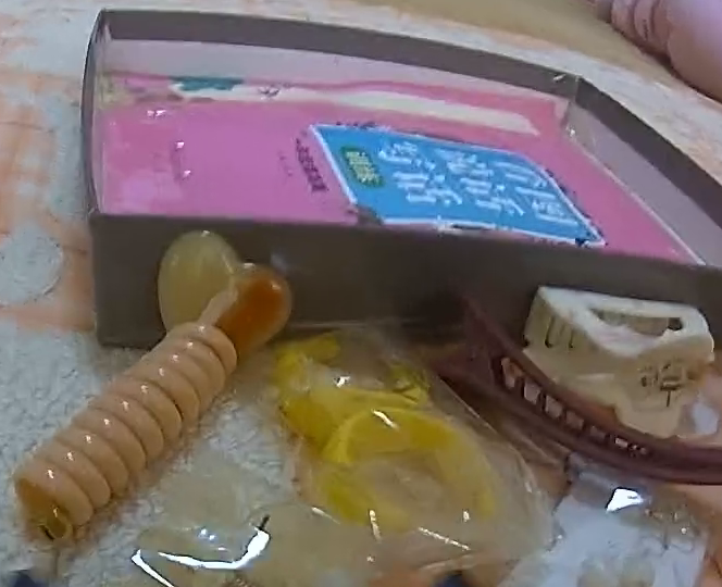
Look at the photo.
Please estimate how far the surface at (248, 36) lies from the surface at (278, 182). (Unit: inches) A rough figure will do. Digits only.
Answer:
5
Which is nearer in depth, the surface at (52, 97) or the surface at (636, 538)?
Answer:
surface at (636, 538)
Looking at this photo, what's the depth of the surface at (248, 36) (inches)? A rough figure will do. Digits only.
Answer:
14
